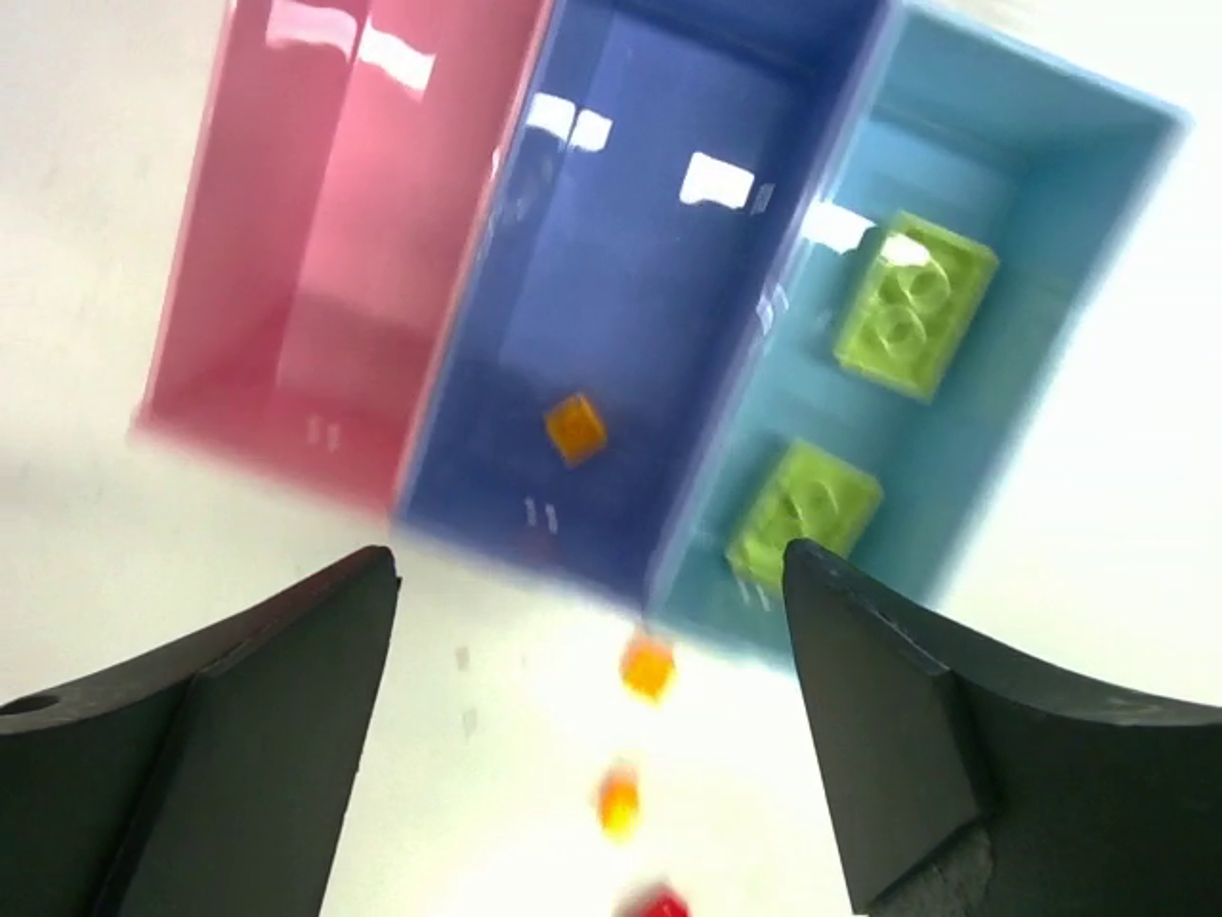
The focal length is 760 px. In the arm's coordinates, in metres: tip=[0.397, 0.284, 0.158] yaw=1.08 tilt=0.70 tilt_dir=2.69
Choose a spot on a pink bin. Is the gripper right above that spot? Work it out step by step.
Pink bin: at (358, 119)
Going straight down, the gripper lands at: (611, 459)
Gap right in the picture ≈ -0.082 m
Gap up in the picture ≈ 0.114 m
Picture right, in the arm's axes = (cos(yaw), sin(yaw)) = (cos(1.08), sin(1.08)) = (0.471, 0.882)
Picture up, in the arm's axes = (-sin(yaw), cos(yaw)) = (-0.882, 0.471)
Move = gap right * picture right + gap up * picture up = -0.082 * (0.471, 0.882) + 0.114 * (-0.882, 0.471) = (-0.139, -0.019) m
Goal = tip + move = (0.397, 0.284) + (-0.139, -0.019) = (0.258, 0.265) m
Length of the move = sqrt((-0.139)^2 + (-0.019)^2) = 0.140 m
Lined up (within 0.02 m)? 0.140 >= 0.02, so no
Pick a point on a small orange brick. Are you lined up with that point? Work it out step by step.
Small orange brick: at (575, 425)
Going straight down, the gripper lands at: (611, 459)
Gap right in the picture ≈ -0.012 m
Gap up in the picture ≈ 0.013 m
Picture right, in the arm's axes = (cos(yaw), sin(yaw)) = (cos(1.08), sin(1.08)) = (0.471, 0.882)
Picture up, in the arm's axes = (-sin(yaw), cos(yaw)) = (-0.882, 0.471)
Move = gap right * picture right + gap up * picture up = -0.012 * (0.471, 0.882) + 0.013 * (-0.882, 0.471) = (-0.017, -0.004) m
Goal = tip + move = (0.397, 0.284) + (-0.017, -0.004) = (0.380, 0.280) m
Length of the move = sqrt((-0.017)^2 + (-0.004)^2) = 0.017 m
Lined up (within 0.02 m)? 0.017 < 0.02, so yes
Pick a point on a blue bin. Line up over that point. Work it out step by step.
Blue bin: at (680, 134)
Going straight down, the gripper lands at: (611, 459)
Gap right in the picture ≈ 0.023 m
Gap up in the picture ≈ 0.107 m
Picture right, in the arm's axes = (cos(yaw), sin(yaw)) = (cos(1.08), sin(1.08)) = (0.471, 0.882)
Picture up, in the arm's axes = (-sin(yaw), cos(yaw)) = (-0.882, 0.471)
Move = gap right * picture right + gap up * picture up = 0.023 * (0.471, 0.882) + 0.107 * (-0.882, 0.471) = (-0.084, 0.071) m
Goal = tip + move = (0.397, 0.284) + (-0.084, 0.071) = (0.313, 0.355) m
Length of the move = sqrt((-0.084)^2 + 0.071^2) = 0.110 m
Lined up already (within 0.02 m)? 0.110 >= 0.02, so no
